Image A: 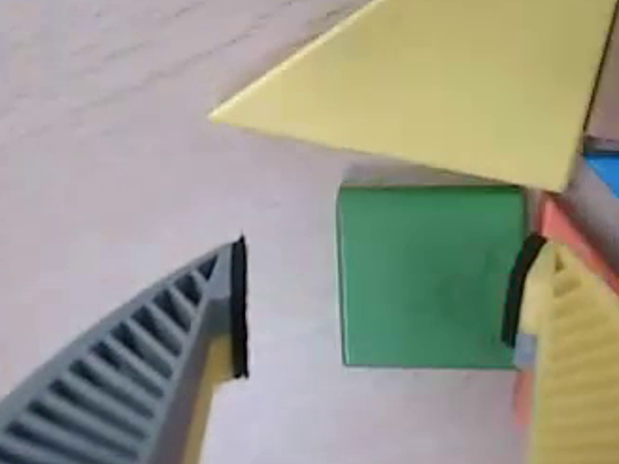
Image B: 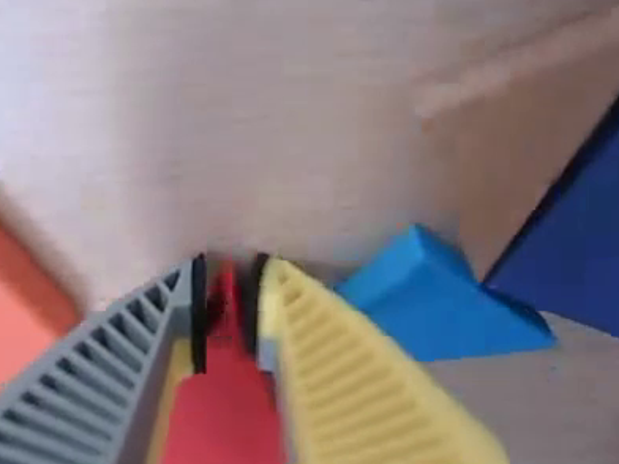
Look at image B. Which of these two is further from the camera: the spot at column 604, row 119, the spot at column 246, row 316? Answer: the spot at column 246, row 316
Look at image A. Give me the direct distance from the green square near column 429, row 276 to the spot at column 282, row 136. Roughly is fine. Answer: around 0.04 meters
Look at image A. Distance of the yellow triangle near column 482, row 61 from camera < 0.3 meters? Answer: yes
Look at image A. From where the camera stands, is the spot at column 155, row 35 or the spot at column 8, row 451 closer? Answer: the spot at column 8, row 451
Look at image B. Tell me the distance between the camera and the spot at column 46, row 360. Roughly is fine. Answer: around 0.09 meters
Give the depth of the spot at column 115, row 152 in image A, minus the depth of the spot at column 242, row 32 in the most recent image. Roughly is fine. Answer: 0.08 meters
